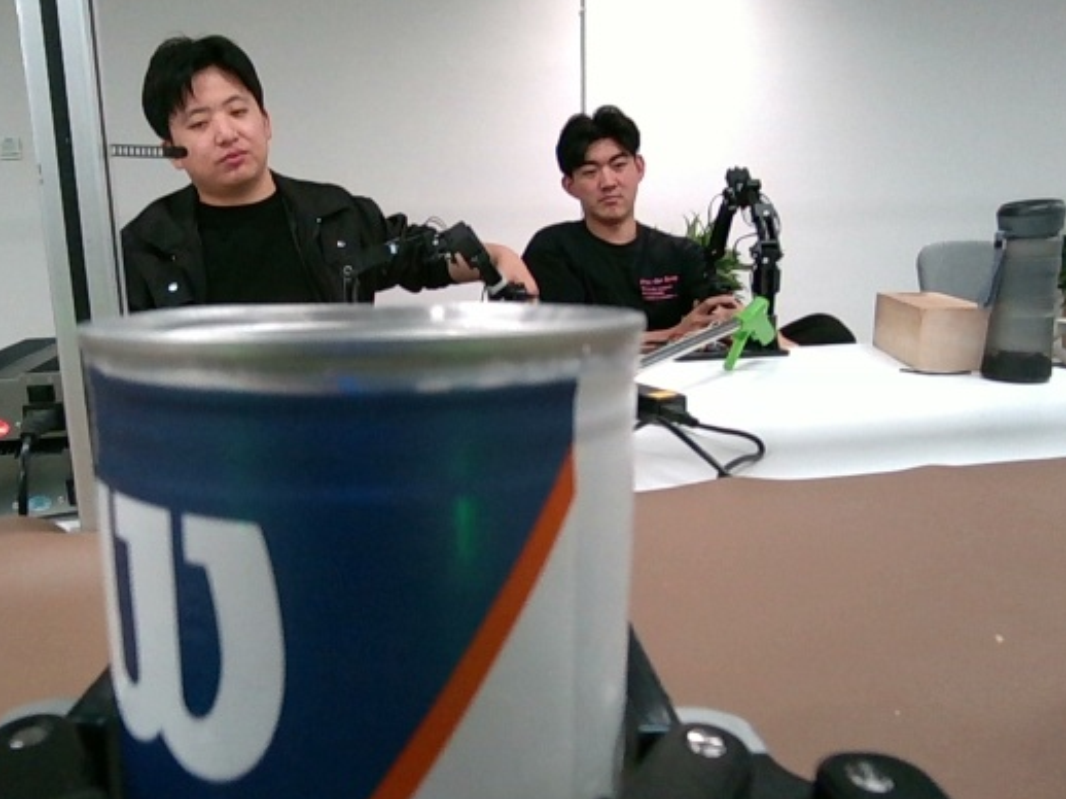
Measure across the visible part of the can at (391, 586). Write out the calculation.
Actual size ≈ 7.0 cm
Endpoints: (105, 586), (626, 586)
Size in pixels = 626 - 105 = 521 px
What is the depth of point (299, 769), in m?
0.09
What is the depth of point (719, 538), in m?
0.55
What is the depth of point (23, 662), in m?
0.41
